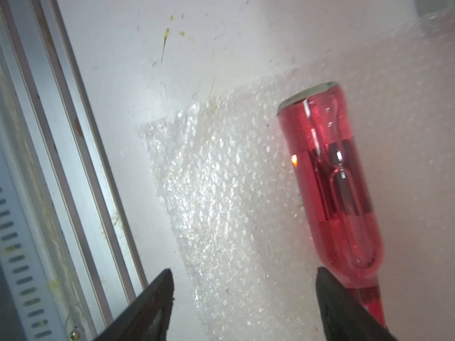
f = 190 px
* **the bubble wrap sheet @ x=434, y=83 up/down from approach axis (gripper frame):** Up by 8 centimetres
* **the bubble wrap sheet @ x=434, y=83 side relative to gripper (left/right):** Right
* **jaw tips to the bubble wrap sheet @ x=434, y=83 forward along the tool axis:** 15 centimetres
